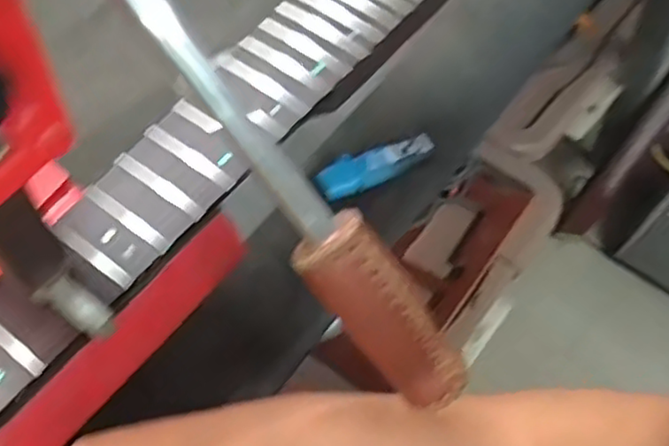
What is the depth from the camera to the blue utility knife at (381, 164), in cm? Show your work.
Edge pixels: (317, 189), (431, 140)
Actual size across the line of sight ≈ 8.4 cm
Apparent size = sqrt((431 - 317)^2 + (189 - 140)^2) = 124 px
Focal length ≈ 670 px
Distance from the camera = focal length * actual size / apparent size = 670 * 8.4 / 124 = 45.4 cm
